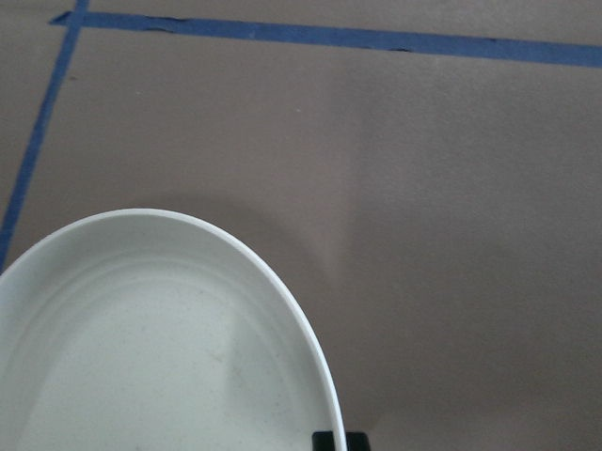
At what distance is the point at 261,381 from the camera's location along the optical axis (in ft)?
0.608

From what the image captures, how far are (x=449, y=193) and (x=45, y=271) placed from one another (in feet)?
0.619

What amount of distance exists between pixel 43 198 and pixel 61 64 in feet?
0.265

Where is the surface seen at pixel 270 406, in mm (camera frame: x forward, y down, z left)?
(183, 77, 13)

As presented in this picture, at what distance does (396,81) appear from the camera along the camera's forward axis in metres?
0.207

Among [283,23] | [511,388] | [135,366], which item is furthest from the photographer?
[283,23]

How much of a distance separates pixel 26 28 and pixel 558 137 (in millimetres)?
301

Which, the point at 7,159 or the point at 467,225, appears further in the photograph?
the point at 7,159

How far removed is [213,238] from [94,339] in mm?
83

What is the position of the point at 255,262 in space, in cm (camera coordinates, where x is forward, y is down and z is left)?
(18.9, 1.7, 2.0)

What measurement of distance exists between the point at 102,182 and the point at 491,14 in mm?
212

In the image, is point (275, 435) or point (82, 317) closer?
point (275, 435)

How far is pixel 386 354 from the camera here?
0.616 ft

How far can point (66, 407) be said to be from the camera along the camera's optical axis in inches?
8.22

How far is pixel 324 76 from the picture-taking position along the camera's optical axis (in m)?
0.216

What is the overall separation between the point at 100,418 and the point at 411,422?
143 millimetres

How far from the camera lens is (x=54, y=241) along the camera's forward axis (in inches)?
7.74

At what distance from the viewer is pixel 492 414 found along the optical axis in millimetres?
175

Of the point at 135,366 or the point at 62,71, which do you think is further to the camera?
the point at 62,71

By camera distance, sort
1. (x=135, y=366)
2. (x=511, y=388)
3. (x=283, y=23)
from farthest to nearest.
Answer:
1. (x=283, y=23)
2. (x=135, y=366)
3. (x=511, y=388)

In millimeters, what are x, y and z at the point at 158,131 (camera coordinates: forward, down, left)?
(232, -50, 77)

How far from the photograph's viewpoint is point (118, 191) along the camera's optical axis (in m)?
0.231

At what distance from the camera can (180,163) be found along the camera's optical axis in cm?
22.6
